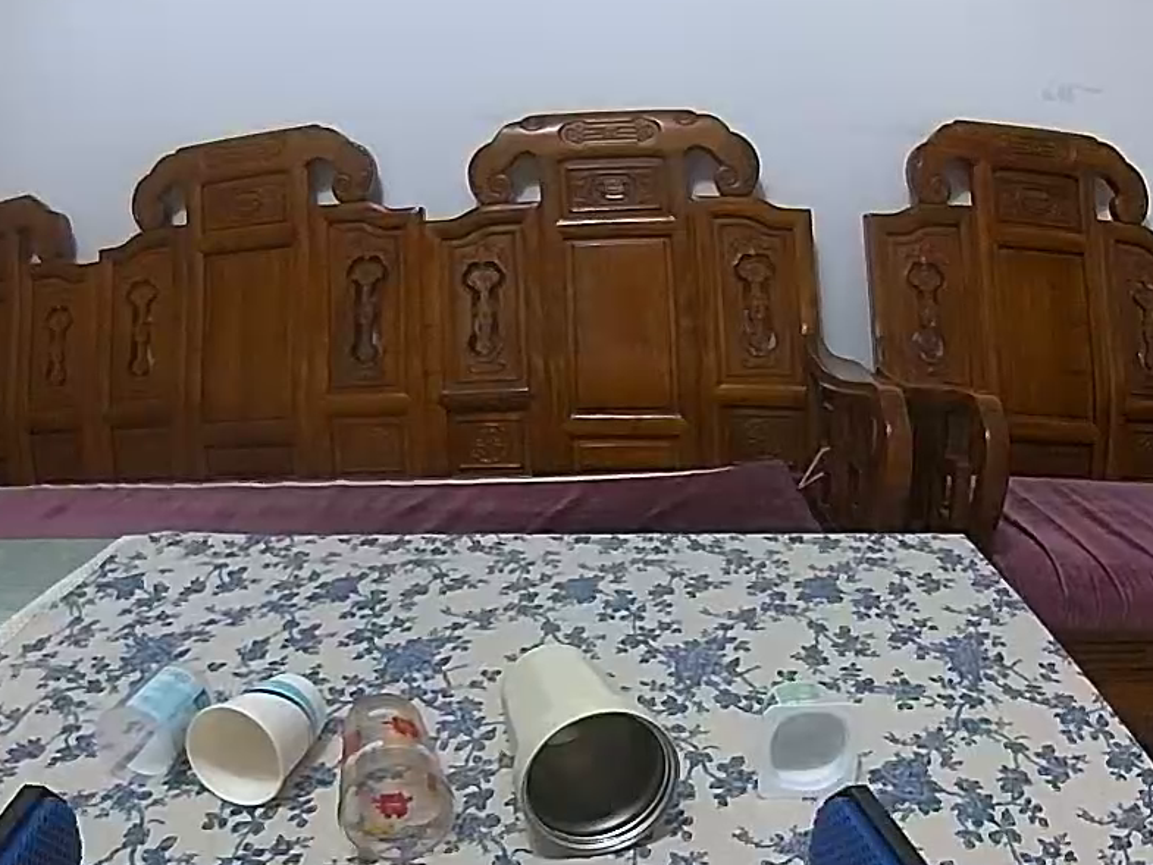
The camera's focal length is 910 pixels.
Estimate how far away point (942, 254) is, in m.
1.39
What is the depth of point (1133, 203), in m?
1.25
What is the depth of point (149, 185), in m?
1.69
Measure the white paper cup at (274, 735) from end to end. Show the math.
Physical span ≈ 9.7 cm
Opposite edges: (196, 776), (325, 709)
Apparent span = √((325 - 196)² + (776 - 709)²) = 145 px
